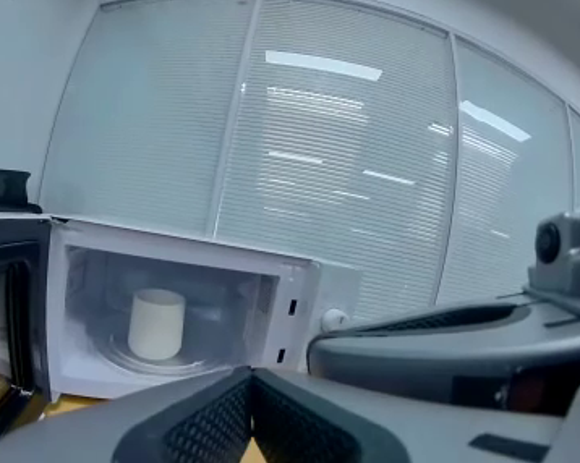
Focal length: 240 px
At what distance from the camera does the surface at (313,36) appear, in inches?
Approx. 44.6 in

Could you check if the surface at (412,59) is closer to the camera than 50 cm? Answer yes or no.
No

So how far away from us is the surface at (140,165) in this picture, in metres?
Approx. 1.084 m

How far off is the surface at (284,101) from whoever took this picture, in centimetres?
Approx. 111.8 cm

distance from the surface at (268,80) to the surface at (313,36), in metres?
Approx. 0.377 m

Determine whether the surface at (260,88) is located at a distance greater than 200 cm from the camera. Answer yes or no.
No

